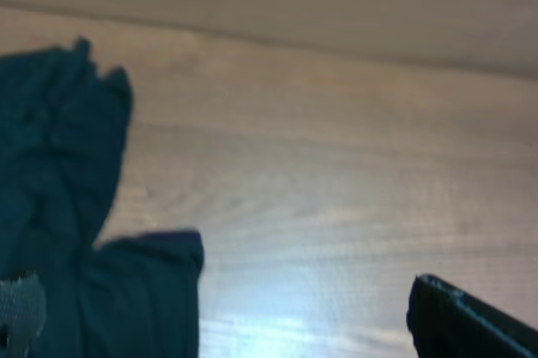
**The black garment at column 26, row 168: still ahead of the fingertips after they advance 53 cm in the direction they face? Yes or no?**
No

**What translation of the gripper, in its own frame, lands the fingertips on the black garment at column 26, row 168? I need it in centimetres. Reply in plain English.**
Go 20.0 cm left, 11.3 cm down and 27.0 cm forward.

